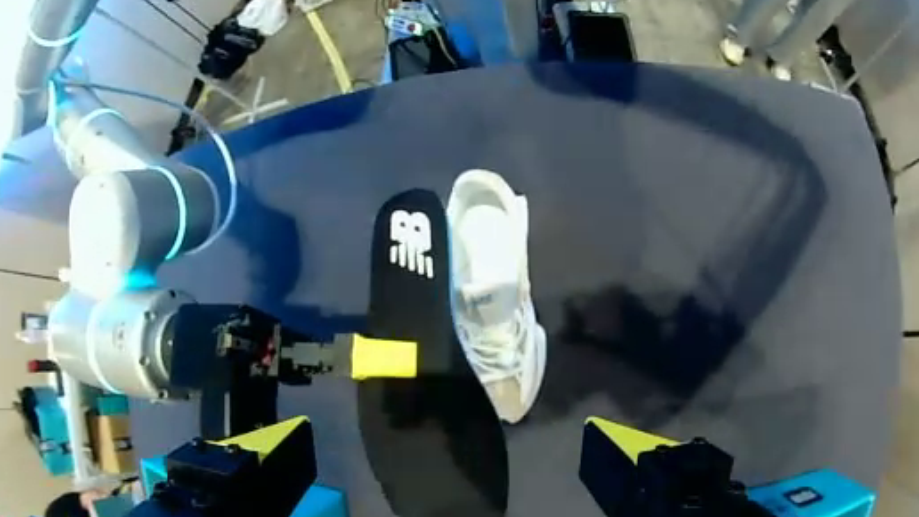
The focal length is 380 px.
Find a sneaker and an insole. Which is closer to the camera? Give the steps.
Sneaker: at (490, 289), depth ≈ 30.7 cm
Insole: at (428, 380), depth ≈ 22.6 cm
Compare the depths: 22.6 < 30.7
Closer: insole
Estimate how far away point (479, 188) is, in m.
0.386
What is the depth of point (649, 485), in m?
0.058
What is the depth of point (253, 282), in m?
0.574
